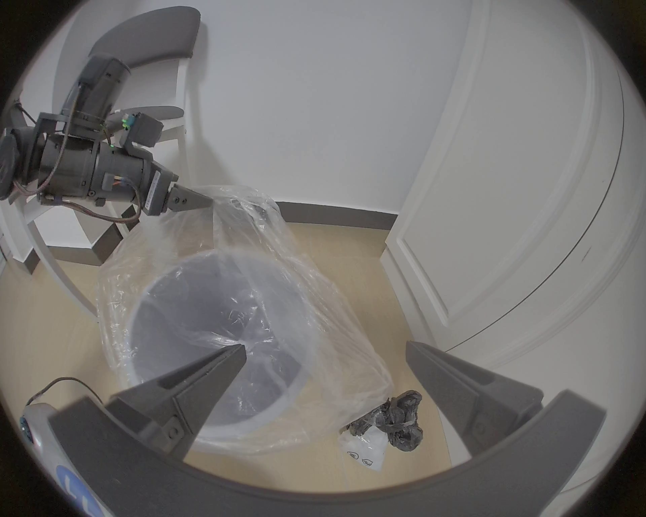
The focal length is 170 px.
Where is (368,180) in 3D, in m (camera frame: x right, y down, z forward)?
(0.183, -0.313, 0.645)

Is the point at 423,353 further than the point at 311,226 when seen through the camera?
No

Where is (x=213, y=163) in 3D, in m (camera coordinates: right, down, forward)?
(-0.385, -0.338, 0.503)

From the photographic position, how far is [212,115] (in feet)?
1.27

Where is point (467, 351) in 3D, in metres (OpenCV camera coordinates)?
(0.292, 0.186, 0.262)

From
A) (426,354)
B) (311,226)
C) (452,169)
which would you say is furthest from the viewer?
(311,226)

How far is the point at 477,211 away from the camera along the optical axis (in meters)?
0.26

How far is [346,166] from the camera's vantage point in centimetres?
59.3

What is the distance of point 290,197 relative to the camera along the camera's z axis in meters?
0.65

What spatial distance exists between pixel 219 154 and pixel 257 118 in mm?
179

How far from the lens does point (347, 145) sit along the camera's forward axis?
1.759ft

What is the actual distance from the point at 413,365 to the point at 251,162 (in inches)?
26.31

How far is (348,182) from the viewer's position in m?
0.64

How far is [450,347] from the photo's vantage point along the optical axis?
30.5 centimetres

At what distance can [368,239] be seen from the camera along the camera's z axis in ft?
2.46

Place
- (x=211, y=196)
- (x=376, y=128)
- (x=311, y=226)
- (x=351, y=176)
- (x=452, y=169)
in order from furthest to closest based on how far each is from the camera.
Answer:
(x=311, y=226) → (x=351, y=176) → (x=376, y=128) → (x=452, y=169) → (x=211, y=196)

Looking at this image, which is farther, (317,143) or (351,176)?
(351,176)

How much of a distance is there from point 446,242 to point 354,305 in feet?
0.98

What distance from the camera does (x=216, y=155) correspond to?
485 millimetres

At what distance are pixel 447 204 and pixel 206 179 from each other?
0.77 metres

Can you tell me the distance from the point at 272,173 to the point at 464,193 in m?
0.58

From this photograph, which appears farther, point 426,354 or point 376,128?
point 376,128

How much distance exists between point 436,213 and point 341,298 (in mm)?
344
